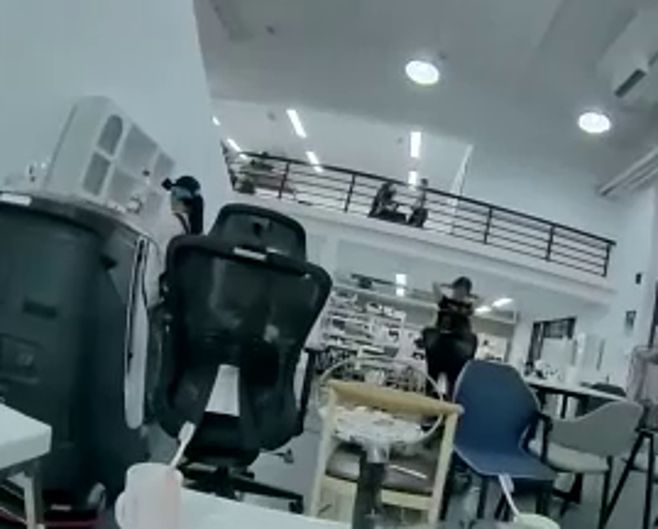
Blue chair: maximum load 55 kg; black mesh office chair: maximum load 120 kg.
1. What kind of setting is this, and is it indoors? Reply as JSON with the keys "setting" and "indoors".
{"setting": "large open workspace with an upper balcony", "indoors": true}
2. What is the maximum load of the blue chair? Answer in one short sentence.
The blue chair's maximum load is 55 kg.
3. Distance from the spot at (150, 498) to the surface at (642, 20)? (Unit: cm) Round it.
590cm
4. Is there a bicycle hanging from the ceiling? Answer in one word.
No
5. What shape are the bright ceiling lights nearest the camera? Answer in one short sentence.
They are round.
